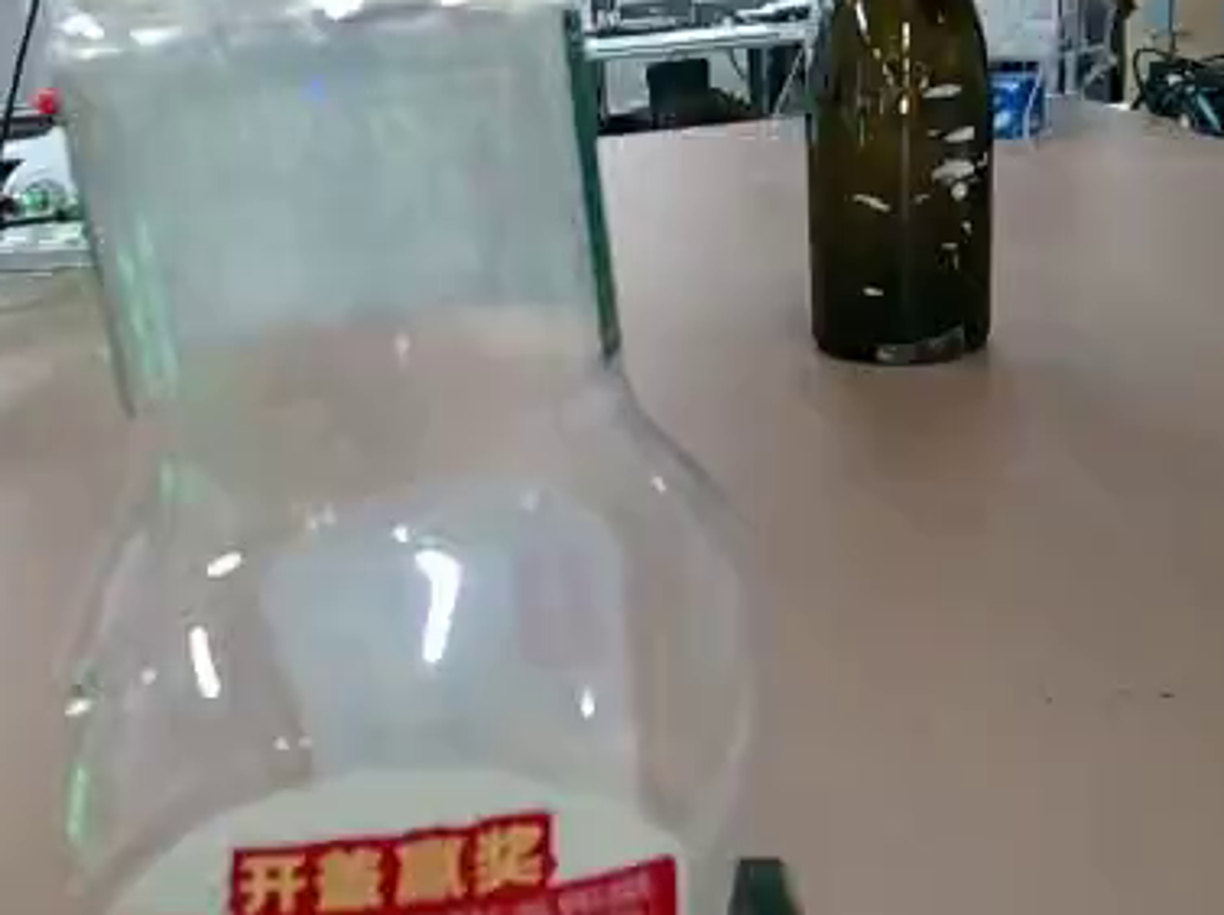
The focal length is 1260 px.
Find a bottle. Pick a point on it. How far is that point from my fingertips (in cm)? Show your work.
Where the fingertips would meet: at (506, 896), depth ≈ 15.6 cm
Bottle: at (900, 92), depth ≈ 55.5 cm
Forward = object depth − fingertip depth = 55.5 − 15.6 = 39.9 cm
Right of the fingertips ≈ 15.2 cm
Down from the fingertips ≈ -21.6 cm
Straight-line distance = √(forward² + right² + down²) = √(39.9² + 15.2² + (-21.6)²) = 47.8 cm
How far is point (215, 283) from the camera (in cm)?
8.4
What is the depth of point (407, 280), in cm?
8.5
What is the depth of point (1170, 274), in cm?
70.9
